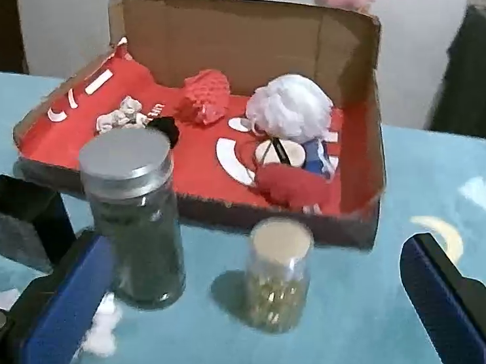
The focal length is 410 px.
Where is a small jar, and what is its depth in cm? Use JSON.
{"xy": [276, 276], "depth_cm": 22.7}
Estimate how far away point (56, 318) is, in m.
0.074
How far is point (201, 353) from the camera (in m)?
0.240
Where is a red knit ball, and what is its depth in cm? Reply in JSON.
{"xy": [205, 97], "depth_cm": 46.7}
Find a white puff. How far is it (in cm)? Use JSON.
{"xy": [291, 106], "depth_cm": 44.0}
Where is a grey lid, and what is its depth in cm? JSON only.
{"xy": [126, 155], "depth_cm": 22.4}
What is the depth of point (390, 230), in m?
0.350
